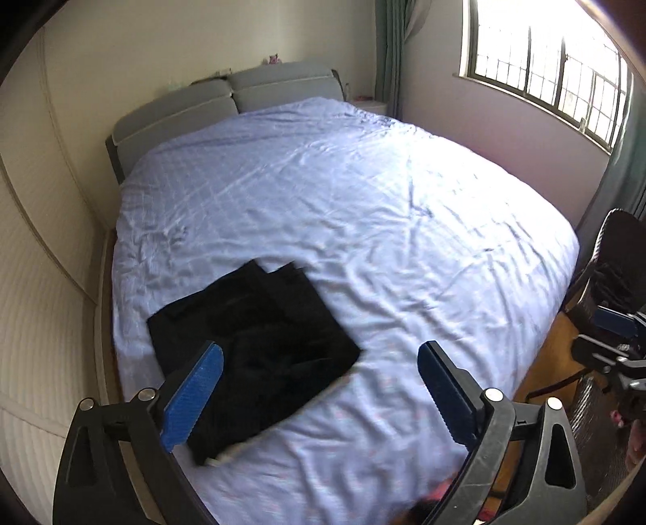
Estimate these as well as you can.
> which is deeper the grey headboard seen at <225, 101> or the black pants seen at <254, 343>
the grey headboard
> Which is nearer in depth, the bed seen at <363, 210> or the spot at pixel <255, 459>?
the spot at pixel <255, 459>
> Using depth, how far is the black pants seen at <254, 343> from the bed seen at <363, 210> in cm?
47.6 cm
